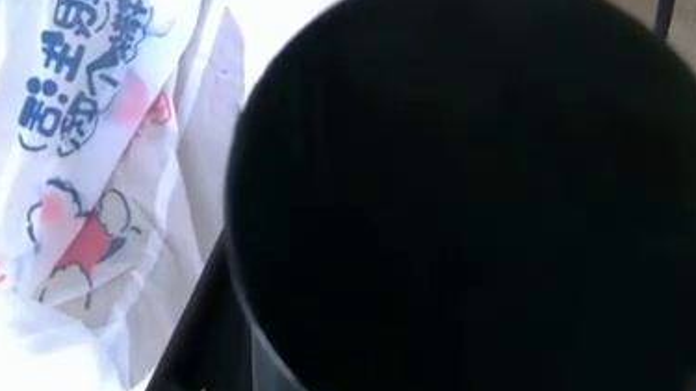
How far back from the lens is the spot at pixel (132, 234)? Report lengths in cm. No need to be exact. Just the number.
32
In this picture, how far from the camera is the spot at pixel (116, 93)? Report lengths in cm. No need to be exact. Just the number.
33
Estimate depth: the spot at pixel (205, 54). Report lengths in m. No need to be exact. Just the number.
0.31
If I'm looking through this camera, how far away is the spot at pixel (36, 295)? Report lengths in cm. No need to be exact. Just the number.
33
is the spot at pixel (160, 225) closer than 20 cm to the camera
no
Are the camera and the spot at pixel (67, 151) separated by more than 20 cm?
yes
